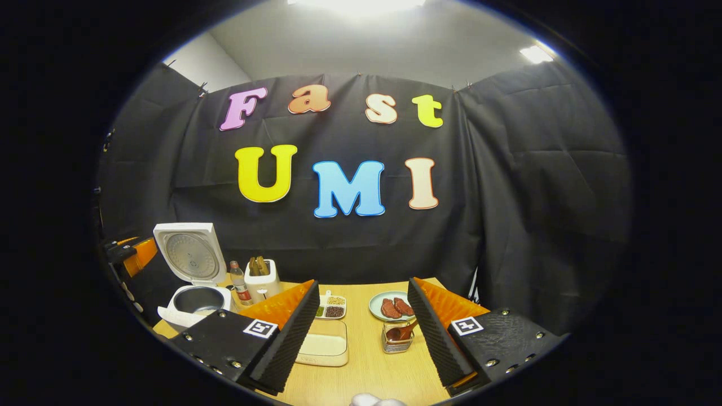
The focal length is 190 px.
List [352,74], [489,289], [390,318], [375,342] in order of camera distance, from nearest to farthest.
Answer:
[375,342], [390,318], [489,289], [352,74]

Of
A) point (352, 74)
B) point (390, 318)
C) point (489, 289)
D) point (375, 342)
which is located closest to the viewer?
point (375, 342)

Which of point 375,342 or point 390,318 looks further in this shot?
point 390,318

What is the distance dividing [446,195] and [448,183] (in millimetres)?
82

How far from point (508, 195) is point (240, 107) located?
161.2 cm

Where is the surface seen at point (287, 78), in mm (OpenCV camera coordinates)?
(-468, -925, 789)

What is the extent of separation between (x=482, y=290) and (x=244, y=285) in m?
1.210

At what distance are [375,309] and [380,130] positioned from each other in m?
0.970

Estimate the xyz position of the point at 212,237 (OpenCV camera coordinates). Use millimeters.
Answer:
(-426, 99, 377)

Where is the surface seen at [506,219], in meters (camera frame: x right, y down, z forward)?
(0.767, 0.073, 0.732)

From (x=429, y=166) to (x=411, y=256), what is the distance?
1.864 feet

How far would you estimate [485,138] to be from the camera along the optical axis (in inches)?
34.18

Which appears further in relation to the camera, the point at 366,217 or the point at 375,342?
the point at 366,217

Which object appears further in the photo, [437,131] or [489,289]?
[437,131]

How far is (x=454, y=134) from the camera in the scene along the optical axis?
3.269 feet

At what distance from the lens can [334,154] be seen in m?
0.859

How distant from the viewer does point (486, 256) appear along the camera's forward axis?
796mm

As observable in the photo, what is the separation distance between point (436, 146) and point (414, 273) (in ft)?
2.758

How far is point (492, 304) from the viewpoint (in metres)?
0.654

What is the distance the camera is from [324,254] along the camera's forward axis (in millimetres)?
857

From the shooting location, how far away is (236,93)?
69.6 centimetres

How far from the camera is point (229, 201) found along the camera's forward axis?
740 millimetres

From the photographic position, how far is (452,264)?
89.7 centimetres
